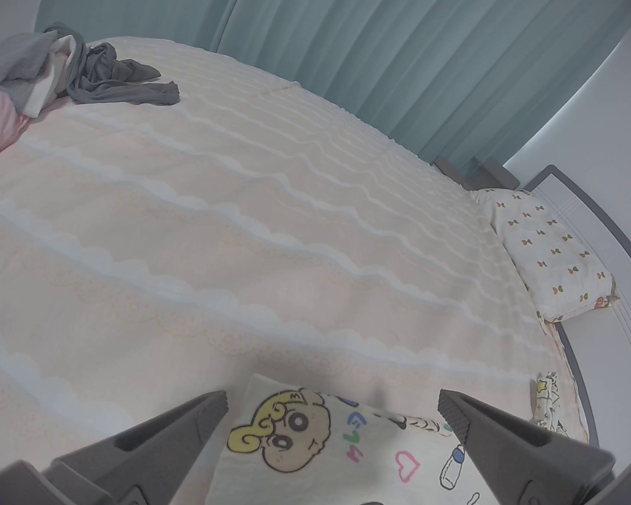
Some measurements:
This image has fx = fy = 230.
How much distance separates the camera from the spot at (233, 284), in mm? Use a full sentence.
Seen from the camera, the spot at (233, 284) lies at a depth of 138 millimeters.

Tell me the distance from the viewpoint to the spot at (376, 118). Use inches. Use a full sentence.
The camera sees the spot at (376, 118) at a depth of 41.8 inches.

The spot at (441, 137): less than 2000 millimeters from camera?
Yes.

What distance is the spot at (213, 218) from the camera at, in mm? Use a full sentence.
The spot at (213, 218) lies at roughly 166 millimeters from the camera.

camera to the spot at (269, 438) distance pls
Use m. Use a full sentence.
Relative to the camera, the spot at (269, 438) sits at a depth of 0.079 meters.

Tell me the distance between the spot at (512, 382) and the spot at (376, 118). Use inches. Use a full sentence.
The spot at (512, 382) and the spot at (376, 118) are 47.9 inches apart.

